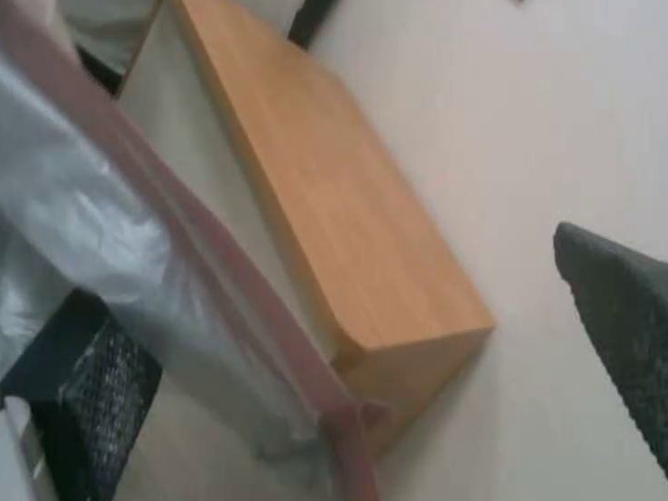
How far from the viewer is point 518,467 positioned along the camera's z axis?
1.784 feet

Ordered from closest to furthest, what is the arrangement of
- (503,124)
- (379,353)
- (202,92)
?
(379,353) → (202,92) → (503,124)

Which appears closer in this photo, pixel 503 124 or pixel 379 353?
pixel 379 353

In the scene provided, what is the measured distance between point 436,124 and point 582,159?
0.19 m

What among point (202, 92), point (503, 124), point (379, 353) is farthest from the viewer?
point (503, 124)

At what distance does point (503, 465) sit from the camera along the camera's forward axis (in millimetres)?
555

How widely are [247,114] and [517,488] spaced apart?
463 millimetres

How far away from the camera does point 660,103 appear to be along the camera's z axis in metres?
0.46

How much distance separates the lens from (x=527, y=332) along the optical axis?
54.2 cm

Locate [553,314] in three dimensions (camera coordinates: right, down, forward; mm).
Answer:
(265, 57, 525)

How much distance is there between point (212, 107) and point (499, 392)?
0.43 metres

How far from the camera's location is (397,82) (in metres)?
0.66

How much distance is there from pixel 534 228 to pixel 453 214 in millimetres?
105

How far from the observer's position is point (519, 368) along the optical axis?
0.55m

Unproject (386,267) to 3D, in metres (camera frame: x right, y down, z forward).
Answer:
(0.050, 0.012, 0.419)

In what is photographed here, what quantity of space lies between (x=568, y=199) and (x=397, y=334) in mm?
293

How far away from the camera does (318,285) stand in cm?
31.9

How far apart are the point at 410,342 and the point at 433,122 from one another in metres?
0.33

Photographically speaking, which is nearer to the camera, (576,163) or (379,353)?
(379,353)

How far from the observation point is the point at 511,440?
21.65 inches

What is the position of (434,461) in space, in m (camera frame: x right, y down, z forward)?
(0.139, 0.218, 0.608)

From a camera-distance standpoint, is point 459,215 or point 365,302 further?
point 459,215

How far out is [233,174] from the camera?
1.317 feet
